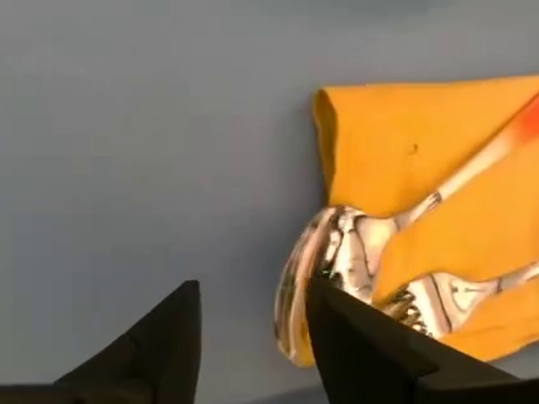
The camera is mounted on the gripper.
gripper move toward the fork at x=445, y=293 (metres):
0.080 right, then 0.023 down, then 0.040 forward
